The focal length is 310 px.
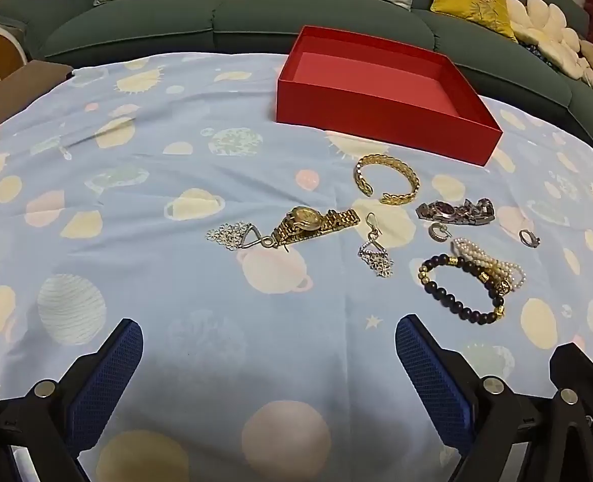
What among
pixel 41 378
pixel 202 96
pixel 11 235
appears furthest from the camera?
pixel 202 96

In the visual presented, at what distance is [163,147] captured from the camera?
0.273m

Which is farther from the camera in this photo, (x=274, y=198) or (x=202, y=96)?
(x=202, y=96)

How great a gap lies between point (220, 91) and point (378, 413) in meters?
0.362

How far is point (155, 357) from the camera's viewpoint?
0.159 metres

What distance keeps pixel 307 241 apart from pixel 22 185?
294 mm

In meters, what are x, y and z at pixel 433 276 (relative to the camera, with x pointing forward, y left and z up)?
(0.211, -0.100, -0.026)

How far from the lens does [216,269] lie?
0.199 meters

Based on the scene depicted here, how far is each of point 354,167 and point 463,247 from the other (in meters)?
0.117

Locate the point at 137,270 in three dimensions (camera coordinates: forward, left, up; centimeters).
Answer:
(18.9, 10.5, -2.0)

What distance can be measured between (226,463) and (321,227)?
0.166 meters

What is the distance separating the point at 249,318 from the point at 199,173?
0.445ft

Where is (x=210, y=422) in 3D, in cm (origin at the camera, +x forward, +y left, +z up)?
(14.2, 4.3, -9.7)

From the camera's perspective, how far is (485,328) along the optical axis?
0.188 m

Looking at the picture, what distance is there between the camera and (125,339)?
0.304ft

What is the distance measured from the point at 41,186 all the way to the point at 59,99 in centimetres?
21.6

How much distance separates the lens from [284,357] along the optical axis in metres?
0.169

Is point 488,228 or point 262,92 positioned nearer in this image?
point 488,228

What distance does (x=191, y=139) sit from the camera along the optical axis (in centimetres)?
28.3

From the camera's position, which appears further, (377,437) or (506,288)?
(506,288)

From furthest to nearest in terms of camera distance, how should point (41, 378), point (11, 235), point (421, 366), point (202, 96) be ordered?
point (202, 96) → point (11, 235) → point (41, 378) → point (421, 366)

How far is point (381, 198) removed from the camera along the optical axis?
9.94 inches

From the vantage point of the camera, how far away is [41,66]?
37.2 centimetres
